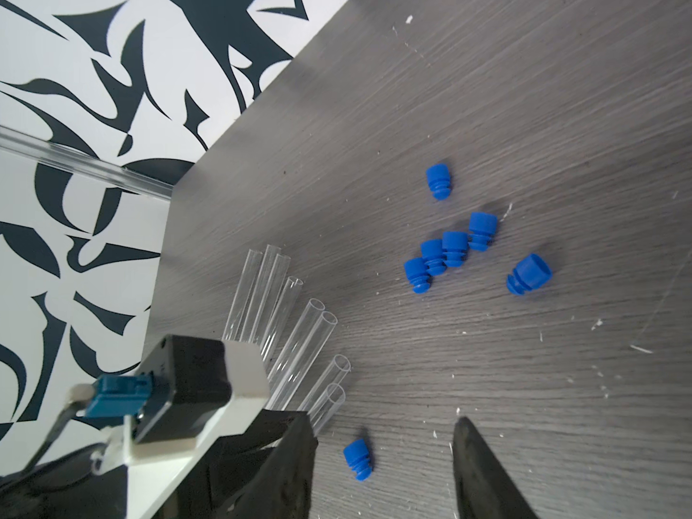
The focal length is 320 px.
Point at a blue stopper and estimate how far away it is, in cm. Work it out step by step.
Position in the image: (530, 274)
Opposite edges: (509, 289), (545, 262)
Size in pixels = sqrt((545 - 509)**2 + (289 - 262)**2) = 45 px
Physical size ~ 2.2 cm
Depth = focal length * physical size / size in pixels = 320 * 2.2 / 45 = 15.6 cm
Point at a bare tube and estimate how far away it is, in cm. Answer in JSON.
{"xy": [330, 401], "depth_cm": 26.0}
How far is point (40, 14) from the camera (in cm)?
42.0
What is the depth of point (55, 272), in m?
0.611
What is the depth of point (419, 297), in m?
0.225
